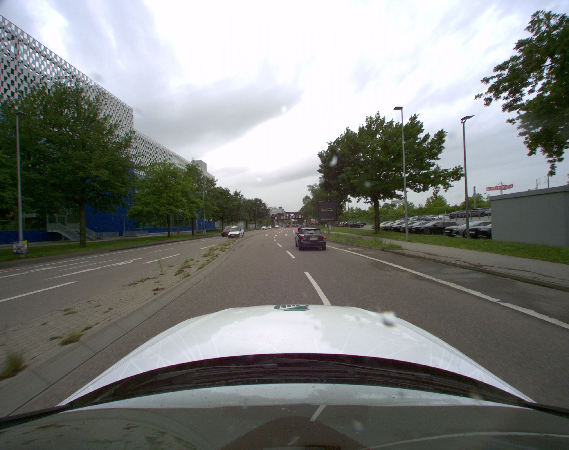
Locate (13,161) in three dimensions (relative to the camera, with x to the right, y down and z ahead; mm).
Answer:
(-21894, -4890, 16977)

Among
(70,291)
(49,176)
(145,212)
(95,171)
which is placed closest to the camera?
(70,291)

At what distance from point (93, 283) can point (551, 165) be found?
16.1 m

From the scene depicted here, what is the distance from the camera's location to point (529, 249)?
351 inches

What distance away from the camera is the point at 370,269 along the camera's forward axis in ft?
23.6

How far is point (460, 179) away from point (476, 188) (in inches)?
1463

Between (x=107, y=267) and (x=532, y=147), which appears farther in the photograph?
(x=107, y=267)

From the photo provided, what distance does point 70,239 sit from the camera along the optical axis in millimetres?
31634

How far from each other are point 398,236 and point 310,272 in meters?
13.5

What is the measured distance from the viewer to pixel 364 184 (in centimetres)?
1976

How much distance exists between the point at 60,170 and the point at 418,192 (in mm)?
34086

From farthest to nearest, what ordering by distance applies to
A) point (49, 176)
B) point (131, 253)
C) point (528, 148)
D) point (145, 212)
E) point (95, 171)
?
point (145, 212) > point (49, 176) > point (95, 171) > point (131, 253) > point (528, 148)

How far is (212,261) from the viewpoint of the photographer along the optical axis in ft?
27.4

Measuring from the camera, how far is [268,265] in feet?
27.4

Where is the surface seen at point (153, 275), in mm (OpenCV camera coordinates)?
(-3957, 1491, 6227)

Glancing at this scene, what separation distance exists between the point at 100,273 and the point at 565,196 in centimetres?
2012

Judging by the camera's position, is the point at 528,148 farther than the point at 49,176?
No

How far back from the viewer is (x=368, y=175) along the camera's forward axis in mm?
21064

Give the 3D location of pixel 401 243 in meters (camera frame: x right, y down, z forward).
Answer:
(7.86, 1.37, 14.80)

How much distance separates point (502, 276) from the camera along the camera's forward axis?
6.09 meters

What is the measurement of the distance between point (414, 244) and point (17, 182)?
99.7 ft

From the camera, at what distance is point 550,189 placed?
9.95m

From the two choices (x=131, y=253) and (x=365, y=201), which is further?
(x=365, y=201)
